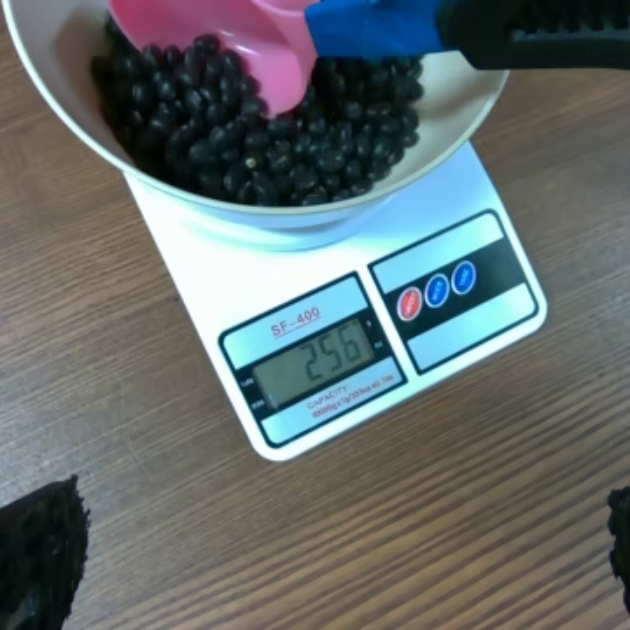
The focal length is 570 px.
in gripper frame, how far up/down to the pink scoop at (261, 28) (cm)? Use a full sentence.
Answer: For the arm to point straight at the pink scoop at (261, 28), its up/down shift in the gripper's frame is 7.6 centimeters up.
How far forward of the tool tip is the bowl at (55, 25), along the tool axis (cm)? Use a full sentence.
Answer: The forward offset of the bowl at (55, 25) from the gripper's fingertips along the gripper's axis is 14.8 centimeters.
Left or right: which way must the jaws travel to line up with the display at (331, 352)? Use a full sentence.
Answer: To bring the tool in line with the display at (331, 352), nudge it left.
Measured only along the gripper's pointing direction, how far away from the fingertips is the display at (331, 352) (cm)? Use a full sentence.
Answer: The fingertips would draw level with the display at (331, 352) after a forward move of 15.1 centimeters.
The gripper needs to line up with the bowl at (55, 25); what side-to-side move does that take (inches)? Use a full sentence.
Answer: Lining my fingers up with the bowl at (55, 25) takes a sideways move of 4.2 inches to the left.
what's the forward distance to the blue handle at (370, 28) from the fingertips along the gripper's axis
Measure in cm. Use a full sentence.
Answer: In the pointing direction, the distance still to close between the jaws and the blue handle at (370, 28) is 11.5 centimeters.
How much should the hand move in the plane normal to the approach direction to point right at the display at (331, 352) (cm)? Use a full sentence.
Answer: The in-plane displacement from the gripper axis to the display at (331, 352) amounts to 1.3 centimeters to the left and 5.4 centimeters down.
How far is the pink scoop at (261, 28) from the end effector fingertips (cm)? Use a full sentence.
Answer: Distance from the claw tips to the pink scoop at (261, 28) is estimated at 18.1 centimeters.
